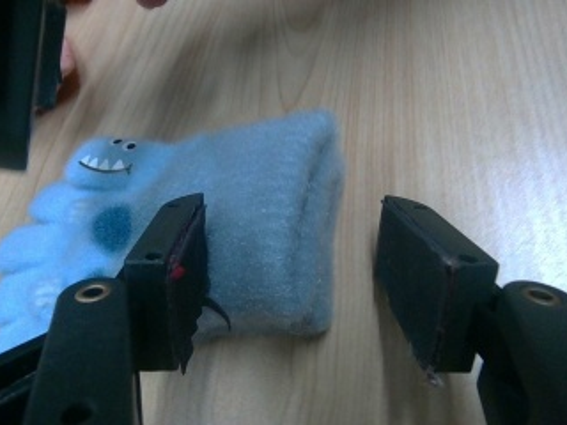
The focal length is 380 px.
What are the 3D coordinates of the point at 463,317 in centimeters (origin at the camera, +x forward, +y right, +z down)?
(6.7, 3.0, 1.8)

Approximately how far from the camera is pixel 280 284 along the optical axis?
86 millimetres

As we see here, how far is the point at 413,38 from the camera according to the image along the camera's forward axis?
14.5 cm

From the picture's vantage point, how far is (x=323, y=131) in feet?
0.36

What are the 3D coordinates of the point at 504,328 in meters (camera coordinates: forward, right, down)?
(0.060, 0.033, 0.018)

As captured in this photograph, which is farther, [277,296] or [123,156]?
[123,156]

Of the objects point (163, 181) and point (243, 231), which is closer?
point (243, 231)

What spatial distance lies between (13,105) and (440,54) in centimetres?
13.4

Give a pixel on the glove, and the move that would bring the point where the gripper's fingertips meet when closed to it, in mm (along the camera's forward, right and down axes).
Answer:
(254,213), offset (-18, -10, -6)

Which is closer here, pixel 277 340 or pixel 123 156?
pixel 277 340

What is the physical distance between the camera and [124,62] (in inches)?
7.90

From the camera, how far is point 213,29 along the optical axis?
0.19 meters

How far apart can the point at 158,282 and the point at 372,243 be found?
65mm

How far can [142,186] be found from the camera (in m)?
0.13

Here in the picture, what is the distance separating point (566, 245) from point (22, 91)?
0.14m

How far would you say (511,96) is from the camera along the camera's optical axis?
0.12 metres

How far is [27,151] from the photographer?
0.10 meters

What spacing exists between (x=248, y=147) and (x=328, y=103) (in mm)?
46
